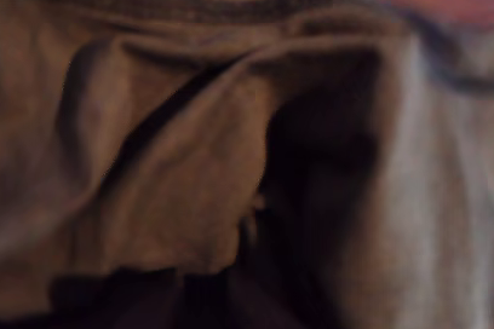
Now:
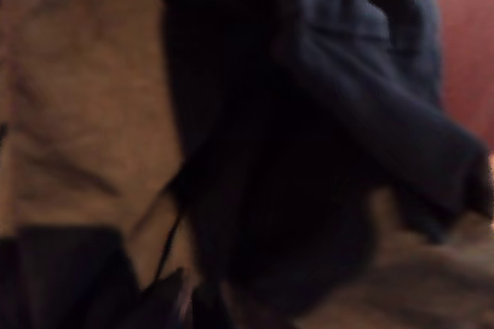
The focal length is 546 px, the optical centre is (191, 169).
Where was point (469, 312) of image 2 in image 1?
out of view
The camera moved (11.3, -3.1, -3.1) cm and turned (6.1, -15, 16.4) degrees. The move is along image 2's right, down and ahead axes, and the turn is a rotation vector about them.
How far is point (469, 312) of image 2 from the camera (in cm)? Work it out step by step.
Same point in image 1: out of view, so can't triangulate
Estimated depth ≈ 17.0 cm
